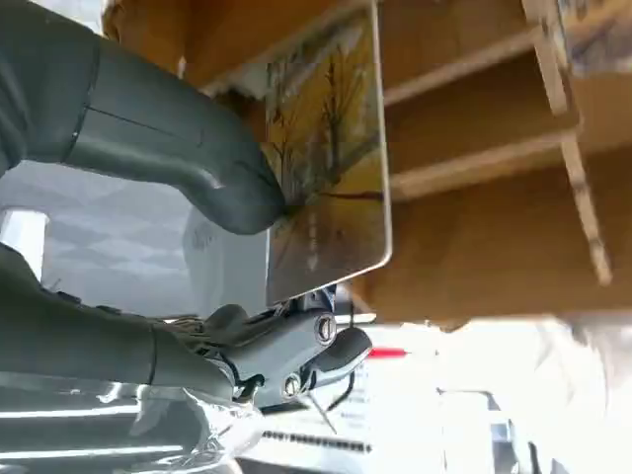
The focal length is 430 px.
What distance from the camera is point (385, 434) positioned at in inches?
204.17

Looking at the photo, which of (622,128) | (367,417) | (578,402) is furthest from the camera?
(367,417)

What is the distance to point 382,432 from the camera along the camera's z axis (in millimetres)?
5213

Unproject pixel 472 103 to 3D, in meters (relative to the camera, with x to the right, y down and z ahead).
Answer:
(0.049, -0.042, 0.137)

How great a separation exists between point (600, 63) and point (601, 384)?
1.905ft

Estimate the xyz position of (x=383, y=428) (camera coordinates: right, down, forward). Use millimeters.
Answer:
(809, 2315, 5213)

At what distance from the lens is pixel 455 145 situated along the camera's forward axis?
136 mm

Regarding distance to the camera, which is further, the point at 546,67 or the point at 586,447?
the point at 586,447

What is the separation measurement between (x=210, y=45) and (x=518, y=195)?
0.469 ft

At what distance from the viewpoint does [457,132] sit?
0.450 ft

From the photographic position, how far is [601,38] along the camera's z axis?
0.143 m

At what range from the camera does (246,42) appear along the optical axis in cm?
12.9

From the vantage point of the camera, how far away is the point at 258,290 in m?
1.354

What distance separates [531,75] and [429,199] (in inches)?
3.68

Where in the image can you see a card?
(331, 159)

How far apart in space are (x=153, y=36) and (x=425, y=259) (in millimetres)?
151

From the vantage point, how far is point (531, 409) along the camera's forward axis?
588mm

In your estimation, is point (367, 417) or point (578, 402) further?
point (367, 417)
